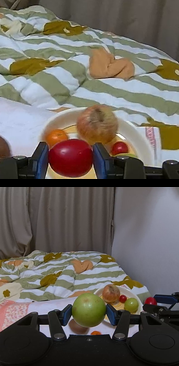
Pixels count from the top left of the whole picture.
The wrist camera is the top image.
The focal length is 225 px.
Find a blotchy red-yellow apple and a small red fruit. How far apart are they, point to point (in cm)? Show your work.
Blotchy red-yellow apple: pixel (97, 123), depth: about 35.9 cm
Small red fruit: pixel (119, 147), depth: about 36.7 cm
Gap in the image plane: about 5.9 cm
Depth gap = 36.7 - 35.9 = 0.8 cm
Total distance = sqrt(gap in the image plane^2 + depth gap^2) = sqrt(5.9^2 + 0.8^2) = 6.0 cm
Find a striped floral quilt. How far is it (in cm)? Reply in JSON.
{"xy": [36, 60], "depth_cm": 90.6}
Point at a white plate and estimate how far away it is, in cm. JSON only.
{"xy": [141, 141], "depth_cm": 38.7}
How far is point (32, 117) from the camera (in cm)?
43.5
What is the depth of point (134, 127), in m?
0.403
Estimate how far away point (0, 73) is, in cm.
85.0
